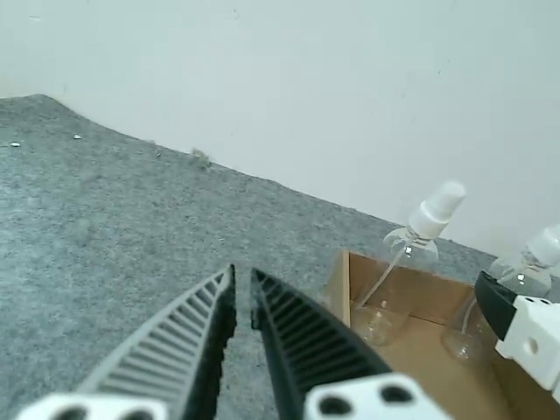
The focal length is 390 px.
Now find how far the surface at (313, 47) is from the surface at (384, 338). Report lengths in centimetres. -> 30.8
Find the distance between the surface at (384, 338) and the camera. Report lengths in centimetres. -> 34.5
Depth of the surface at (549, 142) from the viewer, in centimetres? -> 40.9
